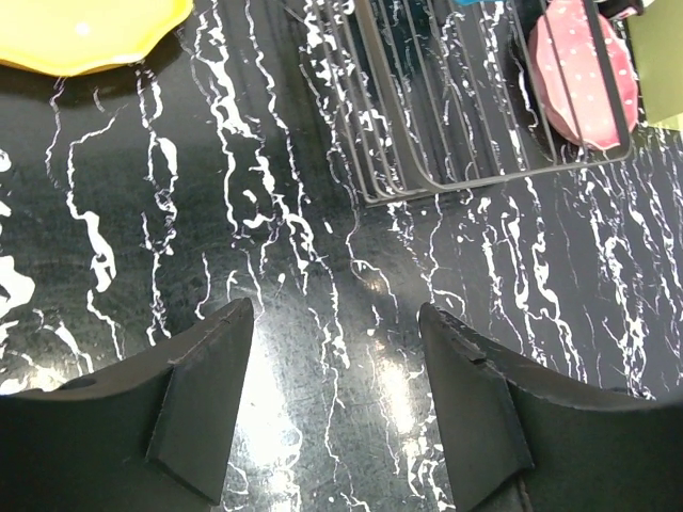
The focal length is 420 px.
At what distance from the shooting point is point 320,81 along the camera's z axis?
364mm

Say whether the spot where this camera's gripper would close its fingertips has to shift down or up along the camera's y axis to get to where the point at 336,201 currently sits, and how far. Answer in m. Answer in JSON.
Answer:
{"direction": "up", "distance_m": 0.070}

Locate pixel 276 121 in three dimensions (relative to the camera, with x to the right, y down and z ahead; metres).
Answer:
(-0.054, -0.114, 0.341)

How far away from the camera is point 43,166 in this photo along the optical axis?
10.37 inches

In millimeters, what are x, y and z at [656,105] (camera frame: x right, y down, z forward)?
(455, -225, 596)

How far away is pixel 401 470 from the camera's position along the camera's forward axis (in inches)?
13.81

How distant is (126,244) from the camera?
0.916 ft

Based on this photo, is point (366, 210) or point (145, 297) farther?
point (366, 210)

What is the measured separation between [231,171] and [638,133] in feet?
1.943

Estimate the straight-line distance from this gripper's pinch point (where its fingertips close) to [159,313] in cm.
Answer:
18.3

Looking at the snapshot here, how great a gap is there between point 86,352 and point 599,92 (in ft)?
2.090

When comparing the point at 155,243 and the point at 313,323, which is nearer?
the point at 155,243

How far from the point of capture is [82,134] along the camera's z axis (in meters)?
0.276

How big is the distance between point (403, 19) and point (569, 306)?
36.2cm

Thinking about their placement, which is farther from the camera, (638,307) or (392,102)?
(638,307)

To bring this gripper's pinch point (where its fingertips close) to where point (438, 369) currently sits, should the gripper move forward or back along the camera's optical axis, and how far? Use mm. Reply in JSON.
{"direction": "back", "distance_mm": 20}

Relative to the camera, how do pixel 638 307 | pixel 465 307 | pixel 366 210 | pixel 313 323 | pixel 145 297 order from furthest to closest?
pixel 638 307 → pixel 465 307 → pixel 366 210 → pixel 313 323 → pixel 145 297

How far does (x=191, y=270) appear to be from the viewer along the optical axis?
29.6 centimetres

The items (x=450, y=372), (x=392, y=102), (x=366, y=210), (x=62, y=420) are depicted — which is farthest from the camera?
(x=366, y=210)

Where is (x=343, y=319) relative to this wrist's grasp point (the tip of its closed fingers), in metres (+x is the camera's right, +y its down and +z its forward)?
(0.002, 0.030, 0.195)

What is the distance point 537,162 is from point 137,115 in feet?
1.373

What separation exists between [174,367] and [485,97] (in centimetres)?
46.5

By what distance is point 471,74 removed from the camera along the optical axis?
1.479 feet

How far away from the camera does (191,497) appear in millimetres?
90

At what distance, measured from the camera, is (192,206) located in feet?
0.992

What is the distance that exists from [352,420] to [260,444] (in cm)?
7.6

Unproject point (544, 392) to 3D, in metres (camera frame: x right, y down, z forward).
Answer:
(0.036, 0.023, 0.073)
